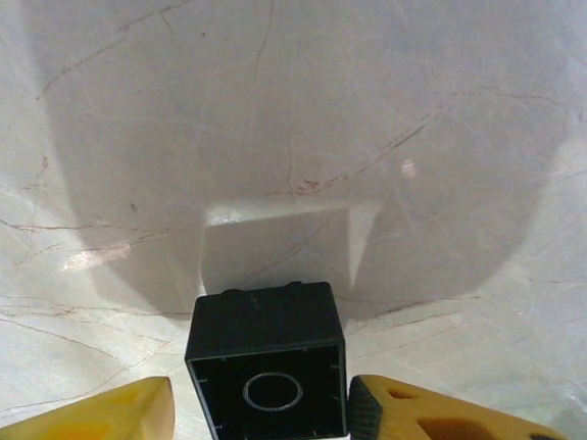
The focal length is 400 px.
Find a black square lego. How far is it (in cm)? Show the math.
Position in the image: (265, 351)
Endpoints: (189, 371), (344, 357)
Span in the image = sqrt((344 - 189)**2 + (371 - 357)**2) = 156 px
Real span ~ 3.2 cm
Depth = focal length * real span / span in the image = 400 * 3.2 / 156 = 8.2 cm
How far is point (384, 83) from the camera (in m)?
0.075
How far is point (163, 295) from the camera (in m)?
0.101
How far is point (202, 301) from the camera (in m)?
0.094
